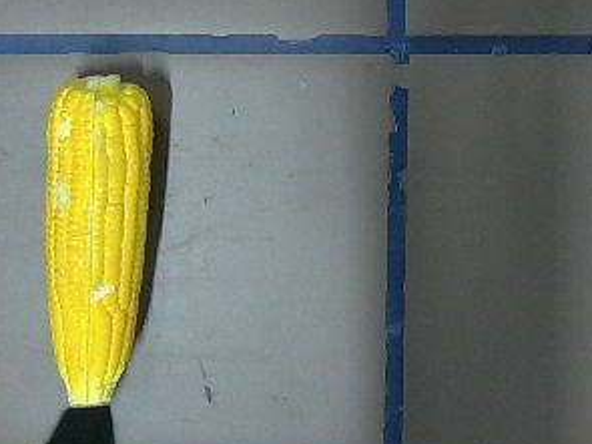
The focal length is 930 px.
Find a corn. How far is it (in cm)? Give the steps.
Position in the image: (101, 115)
Opposite edges: (44, 240), (143, 242)
Span in pixels = sqrt((143 - 44)**2 + (242 - 240)**2) = 99 px
True span ~ 4.8 cm
Distance = focal length * true span / span in pixels = 930 * 4.8 / 99 = 45.1 cm
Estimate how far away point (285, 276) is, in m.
0.502
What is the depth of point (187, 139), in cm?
49.1
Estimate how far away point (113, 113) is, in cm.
44.6
